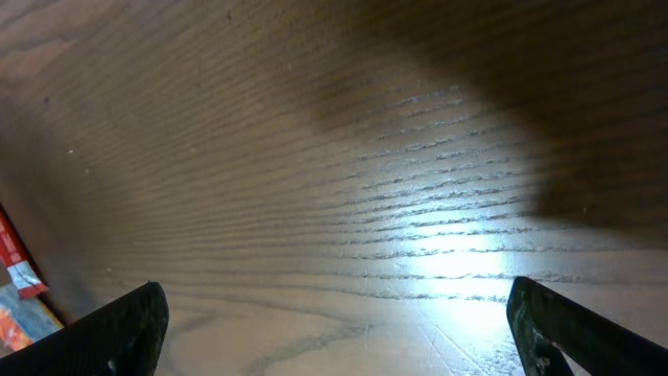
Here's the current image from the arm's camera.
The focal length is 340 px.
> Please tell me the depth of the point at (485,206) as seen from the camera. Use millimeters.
Around 120 mm
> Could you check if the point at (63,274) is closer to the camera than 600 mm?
Yep
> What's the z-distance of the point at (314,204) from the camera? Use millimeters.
Around 152 mm
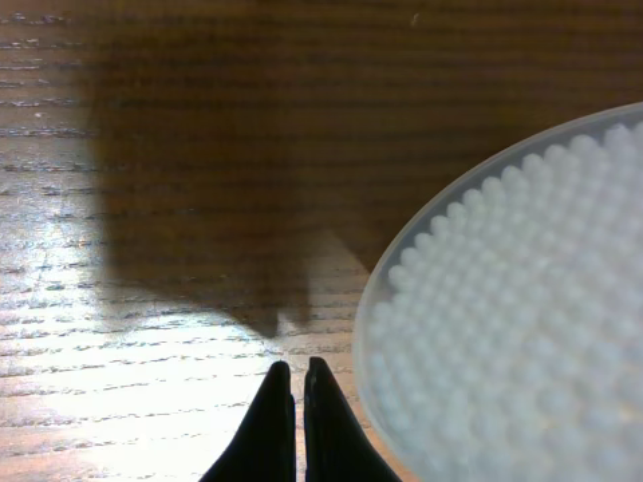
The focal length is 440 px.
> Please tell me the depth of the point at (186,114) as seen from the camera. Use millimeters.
Around 84 mm
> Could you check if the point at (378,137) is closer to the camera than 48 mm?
Nope
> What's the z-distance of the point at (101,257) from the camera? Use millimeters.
Around 90 mm
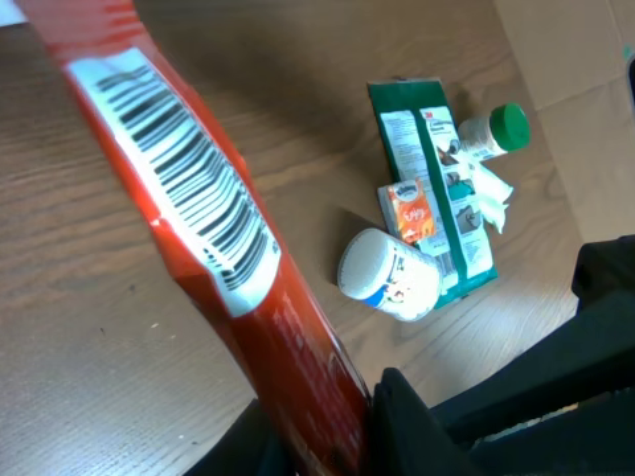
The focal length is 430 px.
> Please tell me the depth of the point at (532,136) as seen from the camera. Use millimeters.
Around 798 mm
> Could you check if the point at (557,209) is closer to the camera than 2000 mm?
Yep
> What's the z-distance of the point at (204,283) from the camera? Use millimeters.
Around 59 mm
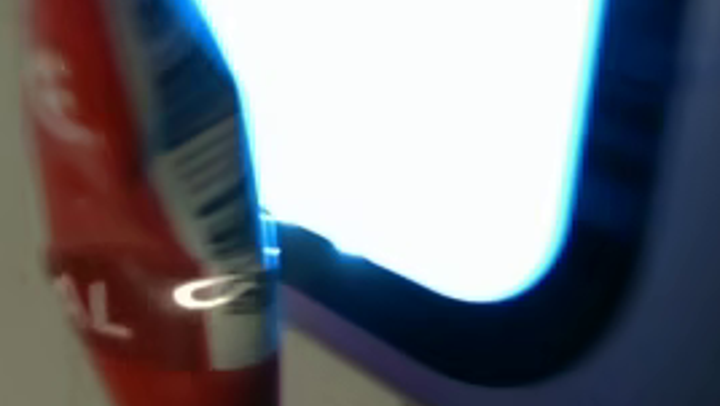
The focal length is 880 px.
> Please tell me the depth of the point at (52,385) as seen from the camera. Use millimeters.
Around 202 mm
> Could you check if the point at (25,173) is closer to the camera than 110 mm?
Nope
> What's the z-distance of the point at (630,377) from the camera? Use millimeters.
Around 62 mm
